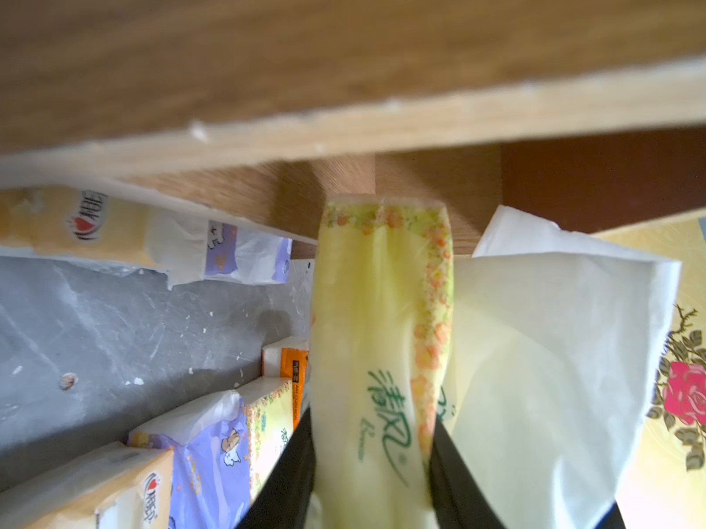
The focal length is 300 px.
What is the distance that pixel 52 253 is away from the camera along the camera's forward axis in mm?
141

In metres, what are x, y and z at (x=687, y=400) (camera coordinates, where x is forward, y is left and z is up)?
(0.652, -0.766, -0.291)

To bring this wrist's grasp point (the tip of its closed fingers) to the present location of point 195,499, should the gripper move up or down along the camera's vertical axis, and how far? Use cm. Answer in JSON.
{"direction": "down", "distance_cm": 12.0}

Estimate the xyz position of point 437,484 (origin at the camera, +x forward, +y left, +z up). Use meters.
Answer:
(0.068, -0.019, -0.047)

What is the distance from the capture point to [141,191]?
6.8 centimetres

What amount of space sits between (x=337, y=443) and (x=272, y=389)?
319 millimetres

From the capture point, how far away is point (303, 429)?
0.082 meters

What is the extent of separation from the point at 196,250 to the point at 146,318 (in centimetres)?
10.5

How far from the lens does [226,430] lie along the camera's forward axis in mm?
278

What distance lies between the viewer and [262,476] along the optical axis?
320 millimetres

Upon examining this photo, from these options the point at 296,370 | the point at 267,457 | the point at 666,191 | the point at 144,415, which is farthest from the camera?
the point at 296,370

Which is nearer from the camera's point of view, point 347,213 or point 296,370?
point 347,213

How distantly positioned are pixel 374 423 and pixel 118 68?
0.255ft

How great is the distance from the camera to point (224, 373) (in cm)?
34.9

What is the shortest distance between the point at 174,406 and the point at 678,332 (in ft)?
3.426

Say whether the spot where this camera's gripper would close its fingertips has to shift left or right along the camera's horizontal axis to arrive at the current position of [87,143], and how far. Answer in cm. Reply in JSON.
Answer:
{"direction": "left", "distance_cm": 3.9}

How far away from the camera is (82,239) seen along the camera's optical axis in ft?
0.486

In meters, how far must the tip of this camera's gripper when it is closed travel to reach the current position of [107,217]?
0.160

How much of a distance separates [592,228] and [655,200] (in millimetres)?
44

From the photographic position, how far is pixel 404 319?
75mm

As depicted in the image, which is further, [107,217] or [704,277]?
[704,277]

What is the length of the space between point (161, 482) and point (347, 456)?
0.693ft

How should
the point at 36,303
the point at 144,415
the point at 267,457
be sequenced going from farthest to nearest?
the point at 267,457 > the point at 144,415 > the point at 36,303

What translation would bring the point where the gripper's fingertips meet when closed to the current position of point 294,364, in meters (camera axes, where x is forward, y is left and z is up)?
(0.311, 0.082, -0.079)

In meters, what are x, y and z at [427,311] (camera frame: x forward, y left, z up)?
(0.075, -0.019, -0.011)

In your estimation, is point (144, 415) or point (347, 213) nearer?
point (347, 213)

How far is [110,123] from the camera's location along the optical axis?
0.039 m
